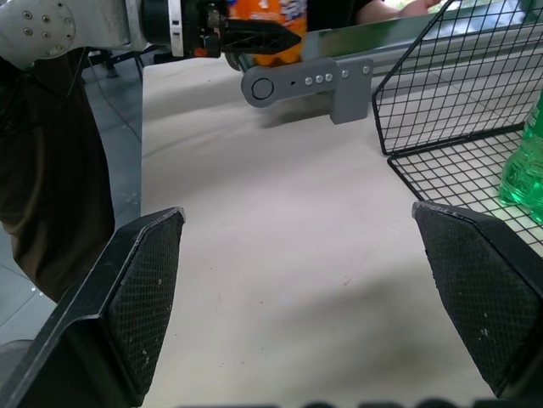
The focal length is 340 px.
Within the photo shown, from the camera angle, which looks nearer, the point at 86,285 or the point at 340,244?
the point at 86,285

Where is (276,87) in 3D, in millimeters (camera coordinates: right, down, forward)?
(8, -111, 326)

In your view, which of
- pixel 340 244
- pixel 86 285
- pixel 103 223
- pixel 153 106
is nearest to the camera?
pixel 86 285

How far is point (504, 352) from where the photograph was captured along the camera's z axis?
0.065 m

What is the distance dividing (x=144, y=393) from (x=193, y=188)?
251mm

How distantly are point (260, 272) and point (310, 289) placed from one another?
3.8cm

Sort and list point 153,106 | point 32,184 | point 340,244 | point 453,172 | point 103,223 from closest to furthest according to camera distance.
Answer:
point 340,244, point 453,172, point 153,106, point 32,184, point 103,223

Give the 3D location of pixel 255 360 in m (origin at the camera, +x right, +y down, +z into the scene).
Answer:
(-0.007, 0.090, 0.190)

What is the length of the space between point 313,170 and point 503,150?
0.184 meters

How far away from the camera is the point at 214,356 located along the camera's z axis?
194mm

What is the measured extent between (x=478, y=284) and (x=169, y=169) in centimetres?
30.6

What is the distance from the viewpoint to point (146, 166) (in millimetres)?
344

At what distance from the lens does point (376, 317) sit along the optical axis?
201 millimetres

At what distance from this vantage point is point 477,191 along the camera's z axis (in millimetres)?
280

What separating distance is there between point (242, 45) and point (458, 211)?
0.270 meters

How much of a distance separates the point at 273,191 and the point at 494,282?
0.235 m

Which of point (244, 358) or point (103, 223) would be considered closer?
point (244, 358)

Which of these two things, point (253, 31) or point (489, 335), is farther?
point (253, 31)

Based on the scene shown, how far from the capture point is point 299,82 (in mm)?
330

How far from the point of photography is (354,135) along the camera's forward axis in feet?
1.163

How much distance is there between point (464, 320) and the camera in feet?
0.253

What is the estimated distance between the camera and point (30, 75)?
0.304m

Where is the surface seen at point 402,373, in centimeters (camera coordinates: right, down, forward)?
(7.1, 9.0, 17.4)
